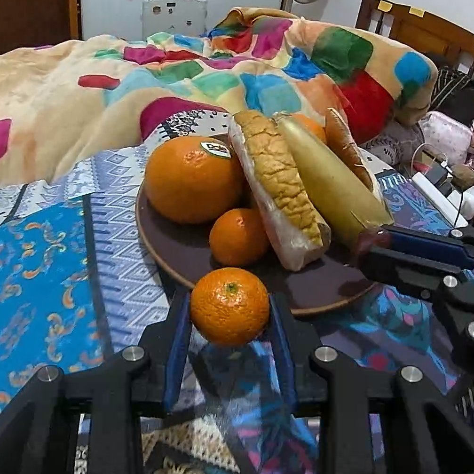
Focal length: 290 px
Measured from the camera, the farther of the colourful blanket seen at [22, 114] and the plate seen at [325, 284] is the colourful blanket.
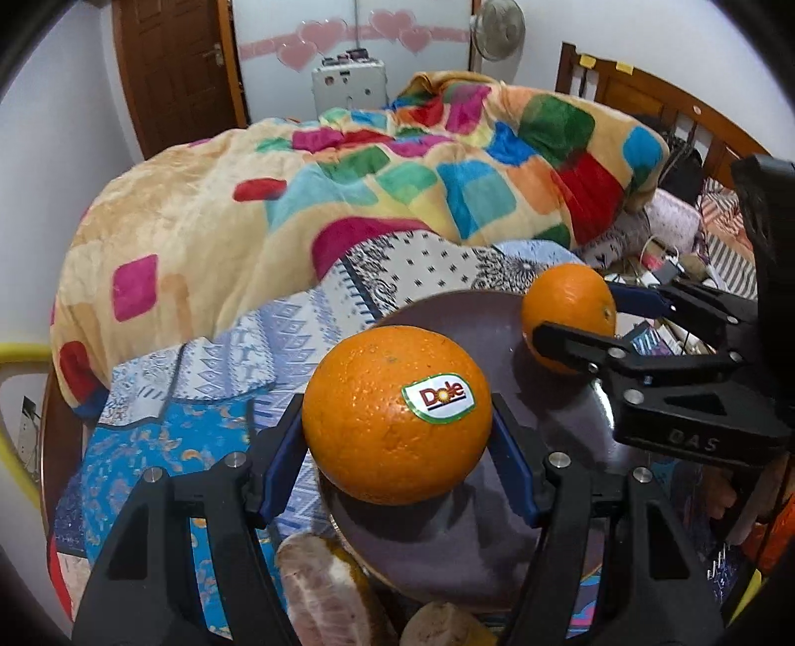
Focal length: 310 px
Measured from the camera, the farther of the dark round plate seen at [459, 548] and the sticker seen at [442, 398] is the dark round plate.
